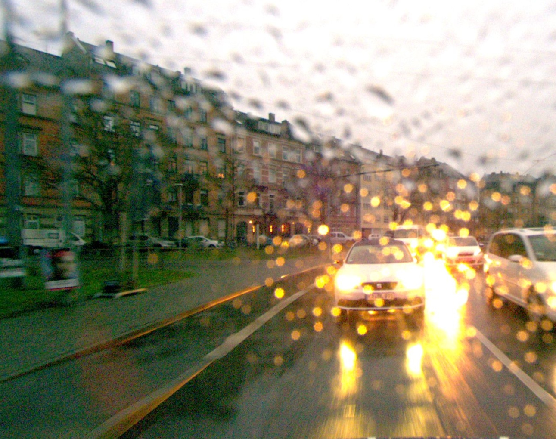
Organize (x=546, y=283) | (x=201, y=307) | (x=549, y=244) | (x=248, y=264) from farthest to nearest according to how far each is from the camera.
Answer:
(x=248, y=264), (x=201, y=307), (x=549, y=244), (x=546, y=283)

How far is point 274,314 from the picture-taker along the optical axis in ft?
28.7

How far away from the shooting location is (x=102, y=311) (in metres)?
9.54

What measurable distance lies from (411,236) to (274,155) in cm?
3549

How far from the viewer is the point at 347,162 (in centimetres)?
6959

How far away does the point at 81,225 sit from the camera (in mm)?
44784

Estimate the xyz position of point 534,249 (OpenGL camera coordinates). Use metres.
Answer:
(4.66, -0.53, -6.20)

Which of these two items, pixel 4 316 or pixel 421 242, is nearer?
pixel 4 316

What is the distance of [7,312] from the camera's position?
31.7ft

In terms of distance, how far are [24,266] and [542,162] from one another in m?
24.0

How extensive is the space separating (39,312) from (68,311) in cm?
47

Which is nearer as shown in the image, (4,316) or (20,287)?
(4,316)

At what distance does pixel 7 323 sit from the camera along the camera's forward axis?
8369 mm

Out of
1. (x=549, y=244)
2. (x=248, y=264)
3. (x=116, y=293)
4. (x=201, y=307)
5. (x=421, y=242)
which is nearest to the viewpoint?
(x=549, y=244)

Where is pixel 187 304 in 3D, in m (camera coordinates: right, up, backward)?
(-1.97, -2.06, -10.12)

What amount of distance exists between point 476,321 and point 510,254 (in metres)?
1.44

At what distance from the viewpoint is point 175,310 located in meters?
9.41

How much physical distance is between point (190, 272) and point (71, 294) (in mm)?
9292

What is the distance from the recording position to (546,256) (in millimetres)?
7371

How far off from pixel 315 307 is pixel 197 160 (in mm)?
45071

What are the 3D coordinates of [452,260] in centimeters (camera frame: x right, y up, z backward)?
(753, -173, -1543)

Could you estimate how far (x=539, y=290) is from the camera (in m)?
5.16
